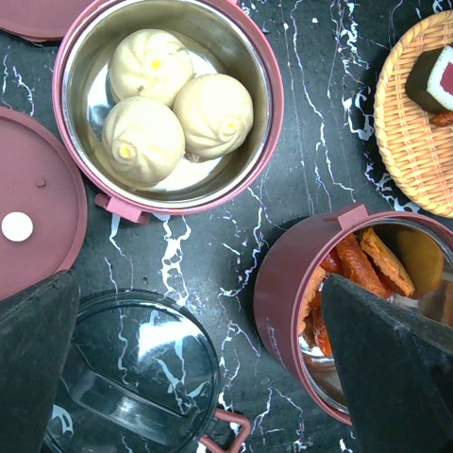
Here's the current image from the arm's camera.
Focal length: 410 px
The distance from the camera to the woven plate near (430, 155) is 36 cm.
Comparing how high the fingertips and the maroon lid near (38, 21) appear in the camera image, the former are lower.
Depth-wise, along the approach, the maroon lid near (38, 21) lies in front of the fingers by 21 cm.
